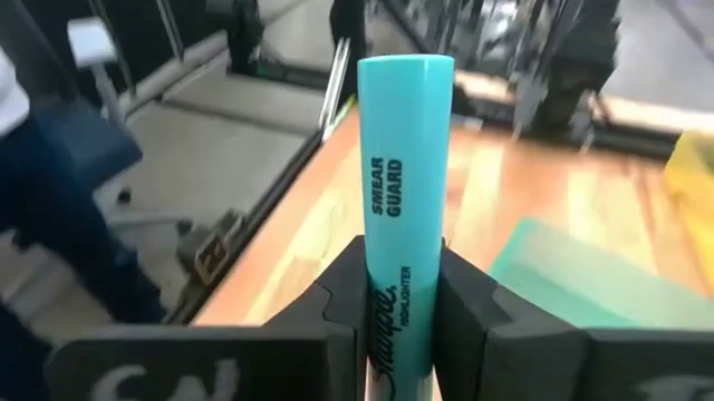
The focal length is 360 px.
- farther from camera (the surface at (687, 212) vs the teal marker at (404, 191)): the surface at (687, 212)
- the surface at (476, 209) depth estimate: 49.5 cm
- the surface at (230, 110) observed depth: 220.6 cm
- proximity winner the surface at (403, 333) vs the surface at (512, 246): the surface at (403, 333)
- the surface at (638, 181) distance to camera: 54.0 cm
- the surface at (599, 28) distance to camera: 51.5 cm
